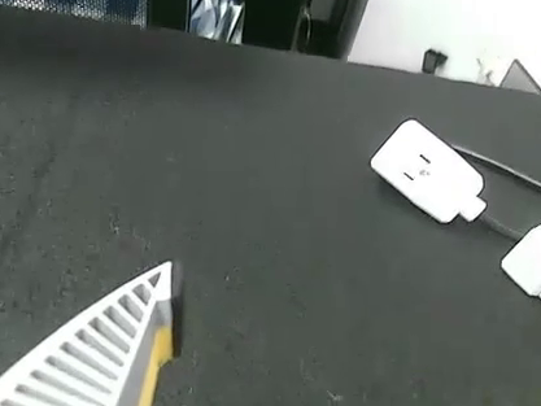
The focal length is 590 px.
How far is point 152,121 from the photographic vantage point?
310 millimetres

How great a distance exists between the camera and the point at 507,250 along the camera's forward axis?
296 mm

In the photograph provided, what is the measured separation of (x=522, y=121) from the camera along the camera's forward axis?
15.47 inches

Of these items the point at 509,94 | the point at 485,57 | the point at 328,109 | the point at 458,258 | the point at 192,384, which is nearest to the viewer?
the point at 192,384

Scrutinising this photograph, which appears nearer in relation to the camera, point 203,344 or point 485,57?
point 203,344

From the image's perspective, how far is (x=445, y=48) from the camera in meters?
1.458

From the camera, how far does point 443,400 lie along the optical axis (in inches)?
8.90

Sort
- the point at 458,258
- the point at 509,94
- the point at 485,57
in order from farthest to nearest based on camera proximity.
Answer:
the point at 485,57
the point at 509,94
the point at 458,258

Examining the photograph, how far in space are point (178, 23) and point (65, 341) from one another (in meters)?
0.408

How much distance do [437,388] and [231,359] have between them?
77 millimetres

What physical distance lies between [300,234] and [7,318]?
12.9 cm

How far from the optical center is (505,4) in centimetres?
129.0

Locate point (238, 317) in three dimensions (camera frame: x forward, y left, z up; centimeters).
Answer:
(23.0, 1.3, -4.4)

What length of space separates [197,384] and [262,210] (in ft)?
0.313

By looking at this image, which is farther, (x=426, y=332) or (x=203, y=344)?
(x=426, y=332)

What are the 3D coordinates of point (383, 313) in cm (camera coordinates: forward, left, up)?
(24.9, -4.5, -4.5)

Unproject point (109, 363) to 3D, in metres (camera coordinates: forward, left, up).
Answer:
(0.099, 0.027, -0.027)

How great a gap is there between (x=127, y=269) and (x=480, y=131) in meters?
0.241

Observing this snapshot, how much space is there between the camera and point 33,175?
26.1cm

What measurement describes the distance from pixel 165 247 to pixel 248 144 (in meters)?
0.088

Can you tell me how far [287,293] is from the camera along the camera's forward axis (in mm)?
245

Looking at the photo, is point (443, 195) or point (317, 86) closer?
point (443, 195)

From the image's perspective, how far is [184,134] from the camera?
0.307 m
